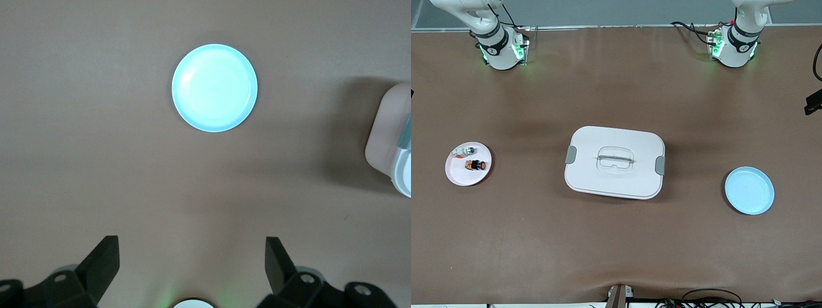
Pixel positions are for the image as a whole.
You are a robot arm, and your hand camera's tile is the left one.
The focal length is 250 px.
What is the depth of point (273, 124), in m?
0.573
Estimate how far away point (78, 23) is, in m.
0.528
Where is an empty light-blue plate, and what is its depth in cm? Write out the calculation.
Location: (214, 88)
Edges: (183, 57), (245, 118)
Size in pixels = √((245 - 183)² + (118 - 57)²) = 87 px
Physical size ≈ 18.6 cm
Distance from the camera = focal length × physical size / size in pixels = 250 × 18.6 / 87 = 53.4 cm
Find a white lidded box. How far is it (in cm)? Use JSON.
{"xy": [390, 137], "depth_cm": 48.3}
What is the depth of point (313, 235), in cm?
64.2
